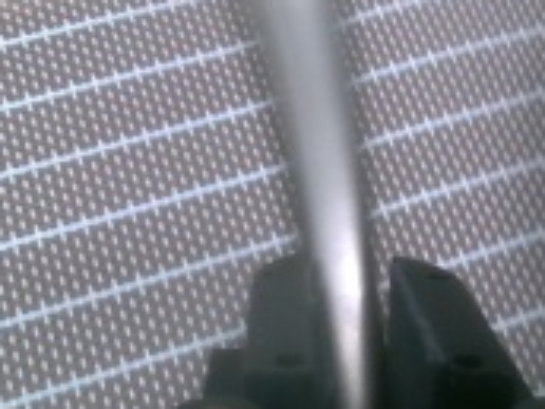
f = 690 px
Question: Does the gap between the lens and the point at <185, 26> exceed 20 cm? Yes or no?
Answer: No

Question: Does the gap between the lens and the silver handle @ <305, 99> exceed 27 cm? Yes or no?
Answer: No

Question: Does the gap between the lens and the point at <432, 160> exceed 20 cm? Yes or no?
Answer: No

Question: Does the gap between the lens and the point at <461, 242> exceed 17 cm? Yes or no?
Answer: No

